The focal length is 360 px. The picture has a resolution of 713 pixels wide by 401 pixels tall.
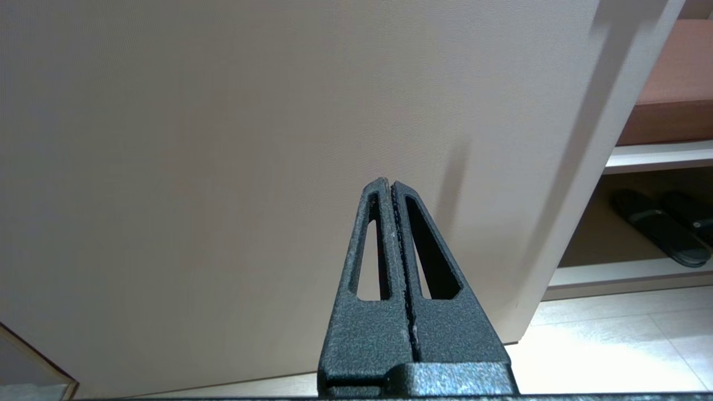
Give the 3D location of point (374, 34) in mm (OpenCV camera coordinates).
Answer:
(18, -172, 366)

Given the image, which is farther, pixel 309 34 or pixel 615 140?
pixel 615 140

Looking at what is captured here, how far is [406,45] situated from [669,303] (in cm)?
98.6

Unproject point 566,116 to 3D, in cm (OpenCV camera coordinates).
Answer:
(26.2, -11.0, 45.3)

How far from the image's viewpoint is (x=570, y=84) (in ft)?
1.393

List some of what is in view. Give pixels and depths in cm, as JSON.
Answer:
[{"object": "pale door", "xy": [250, 140], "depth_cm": 42.6}]

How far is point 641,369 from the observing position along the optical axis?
783mm

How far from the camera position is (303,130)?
42.5 cm

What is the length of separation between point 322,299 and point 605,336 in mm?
685

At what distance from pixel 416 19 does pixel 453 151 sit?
0.559ft

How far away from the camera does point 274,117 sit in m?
0.411

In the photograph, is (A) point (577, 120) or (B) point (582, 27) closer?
(B) point (582, 27)

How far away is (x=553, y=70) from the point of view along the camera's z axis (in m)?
0.411

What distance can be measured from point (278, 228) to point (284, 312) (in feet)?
0.682

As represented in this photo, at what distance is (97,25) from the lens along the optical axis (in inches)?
13.25

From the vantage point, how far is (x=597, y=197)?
107.5 cm

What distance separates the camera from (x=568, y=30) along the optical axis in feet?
1.259

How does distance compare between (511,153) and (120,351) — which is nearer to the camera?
(511,153)
